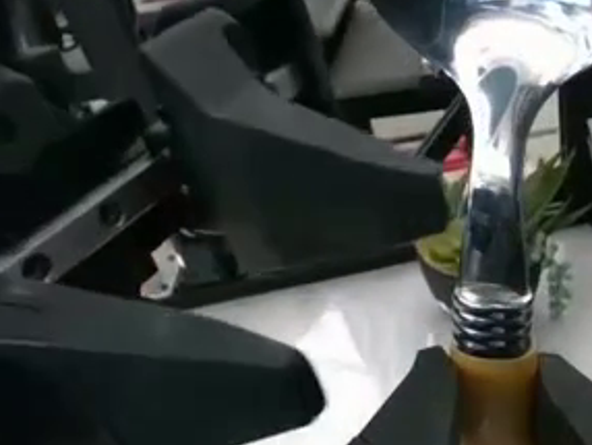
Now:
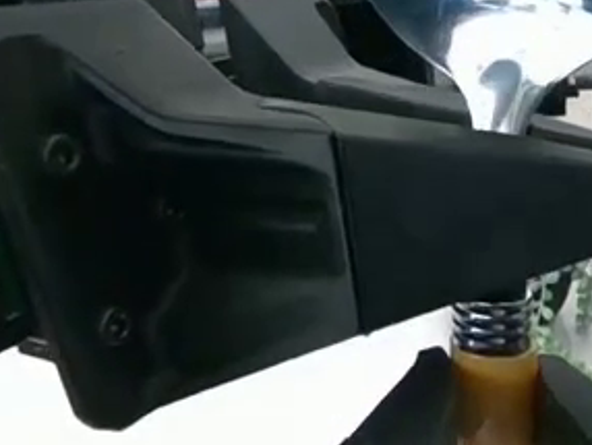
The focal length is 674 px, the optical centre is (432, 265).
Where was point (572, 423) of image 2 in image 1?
on the gripper
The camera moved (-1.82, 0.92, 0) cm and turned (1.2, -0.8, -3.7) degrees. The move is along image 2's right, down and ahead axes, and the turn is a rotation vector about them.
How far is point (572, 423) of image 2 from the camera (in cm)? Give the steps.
In image 1: it moves with the camera, so can't triangulate
Estimated depth ≈ 7.9 cm
